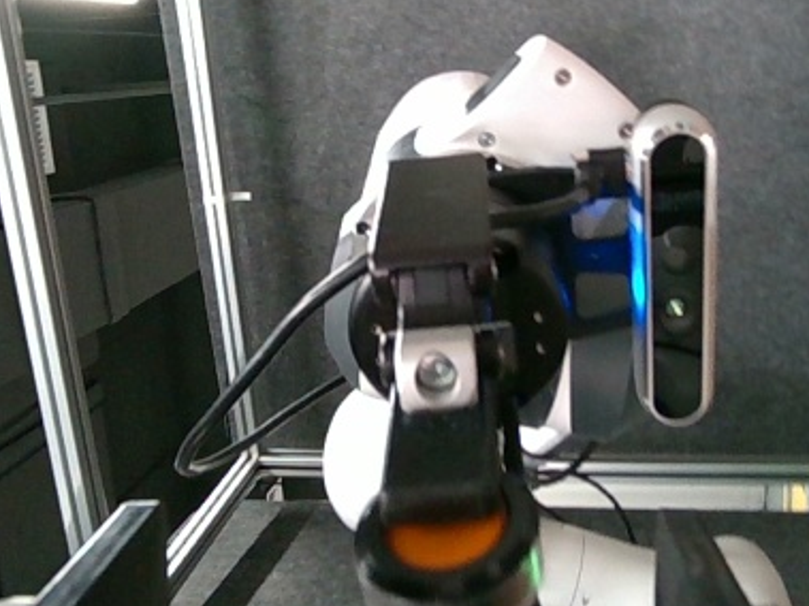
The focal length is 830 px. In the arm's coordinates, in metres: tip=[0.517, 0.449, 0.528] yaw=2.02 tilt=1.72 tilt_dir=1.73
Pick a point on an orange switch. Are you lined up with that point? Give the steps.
Orange switch: pixel (453, 553)
Going straight down, the gripper lands: right of the picture
Offset right in the picture ≈ 0.012 m, after correcting for the viewing angle (in raw pixels, the point is left of the landing spot)
Offset up in the picture ≈ 0.008 m
Picture right, in the arm's axes = (cos(yaw), sin(yaw)) = (cos(2.02), sin(2.02)) = (-0.434, 0.901)
Picture up, in the arm's axes = (-sin(yaw), cos(yaw)) = (-0.901, -0.434)
Move = offset right * picture right + offset up * picture up = 0.012 * (-0.434, 0.901) + 0.008 * (-0.901, -0.434) = (-0.012, 0.007) m
Goal = tip + move = (0.517, 0.449) + (-0.012, 0.007) = (0.505, 0.456) m
Length of the move = sqrt((-0.012)^2 + 0.007^2) = 0.014 m
Lined up (within 0.02 m)? 0.014 < 0.02, so yes
